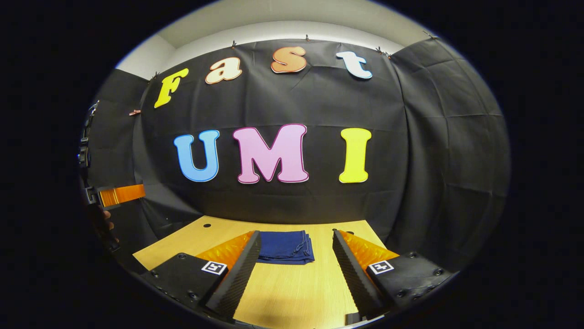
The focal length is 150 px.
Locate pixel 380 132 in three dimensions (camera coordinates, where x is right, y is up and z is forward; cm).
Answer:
(47.0, 21.8, 66.7)

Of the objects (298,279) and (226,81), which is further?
(226,81)

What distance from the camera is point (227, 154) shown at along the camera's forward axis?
2.341 ft

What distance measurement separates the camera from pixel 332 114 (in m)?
0.660

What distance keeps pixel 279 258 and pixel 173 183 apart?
872mm

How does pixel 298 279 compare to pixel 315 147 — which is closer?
pixel 298 279

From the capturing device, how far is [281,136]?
67.8 cm

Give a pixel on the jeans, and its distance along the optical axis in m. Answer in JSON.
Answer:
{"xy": [286, 246], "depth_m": 0.582}

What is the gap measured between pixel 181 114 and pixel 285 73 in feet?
2.265

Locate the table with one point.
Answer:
(296, 297)

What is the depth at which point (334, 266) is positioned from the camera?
44.5 cm

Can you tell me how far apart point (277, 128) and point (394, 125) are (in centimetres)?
65.6

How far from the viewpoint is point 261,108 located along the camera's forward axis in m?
0.658

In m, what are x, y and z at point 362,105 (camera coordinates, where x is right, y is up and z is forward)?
(0.365, 0.372, 0.646)

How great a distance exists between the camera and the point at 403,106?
630 mm

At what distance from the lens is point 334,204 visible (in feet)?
2.470

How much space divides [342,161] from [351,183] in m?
0.144

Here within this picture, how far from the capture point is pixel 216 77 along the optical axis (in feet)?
2.088

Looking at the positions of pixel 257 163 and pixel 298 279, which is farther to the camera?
pixel 257 163
